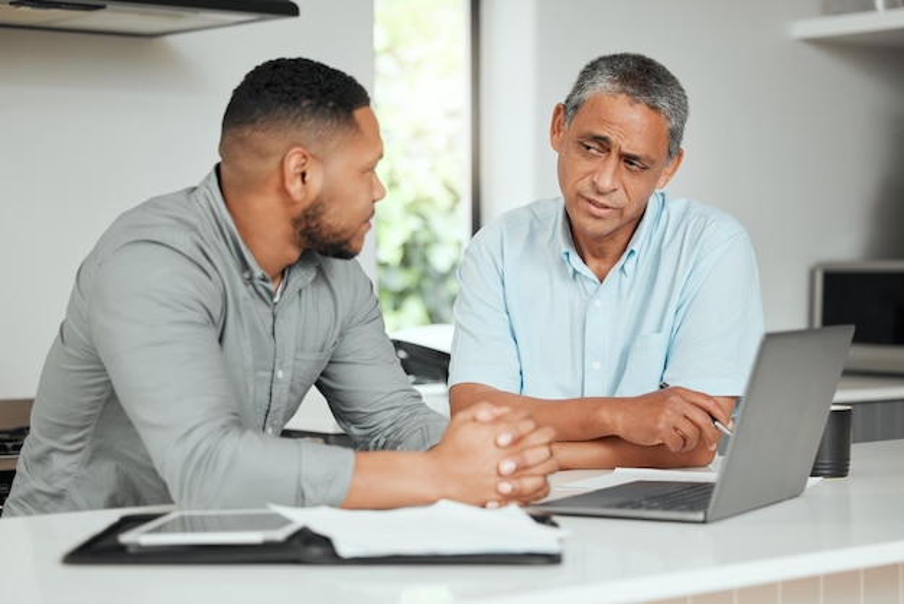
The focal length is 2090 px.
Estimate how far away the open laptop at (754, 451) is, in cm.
231.2
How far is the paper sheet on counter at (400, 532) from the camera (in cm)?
205.7
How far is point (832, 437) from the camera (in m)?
2.60
